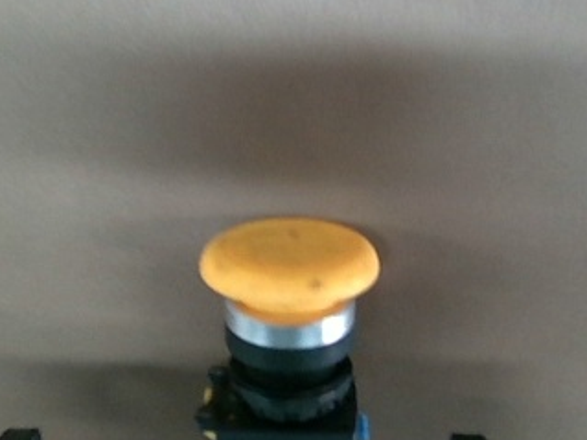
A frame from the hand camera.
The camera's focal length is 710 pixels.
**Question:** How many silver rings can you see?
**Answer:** Just one.

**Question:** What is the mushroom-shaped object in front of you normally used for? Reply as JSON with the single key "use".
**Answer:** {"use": "being pressed to operate or stop a machine"}

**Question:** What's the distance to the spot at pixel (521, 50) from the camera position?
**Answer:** 6.2in.

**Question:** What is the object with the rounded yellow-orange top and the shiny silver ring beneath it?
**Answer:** It is a mushroom-head push button.

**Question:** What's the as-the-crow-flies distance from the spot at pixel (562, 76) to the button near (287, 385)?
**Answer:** 3.7in.

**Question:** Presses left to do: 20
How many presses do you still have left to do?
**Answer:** You have 20 presses left to do.

